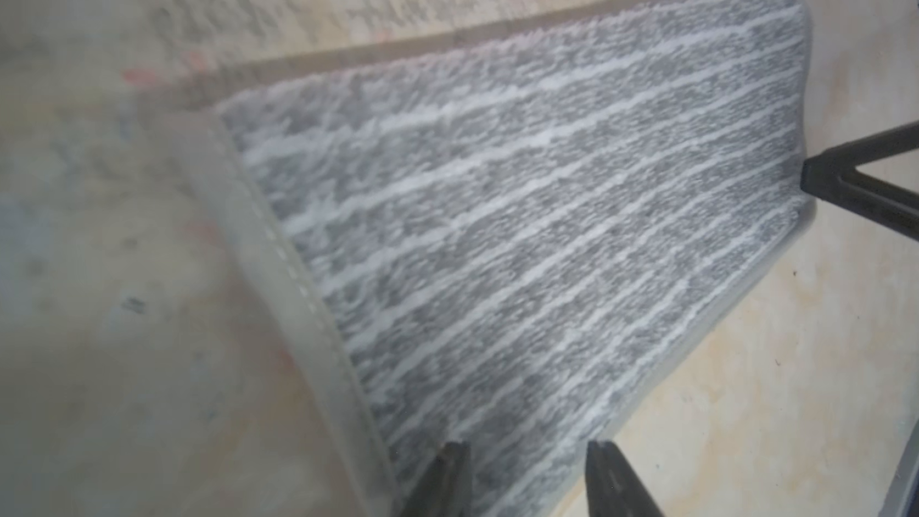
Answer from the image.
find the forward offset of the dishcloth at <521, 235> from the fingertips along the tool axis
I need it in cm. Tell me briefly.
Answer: The dishcloth at <521, 235>: 3.5cm.
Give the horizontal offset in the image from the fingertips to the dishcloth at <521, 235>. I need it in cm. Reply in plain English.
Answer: 0.2cm to the right to line up with the dishcloth at <521, 235>.
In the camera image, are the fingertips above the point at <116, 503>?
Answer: Yes.
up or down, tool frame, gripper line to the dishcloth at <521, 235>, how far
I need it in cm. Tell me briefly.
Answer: 3.8cm up in the wrist view.
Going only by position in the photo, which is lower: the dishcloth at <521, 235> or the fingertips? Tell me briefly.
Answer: In the photo, the fingertips appear lower than the dishcloth at <521, 235>.
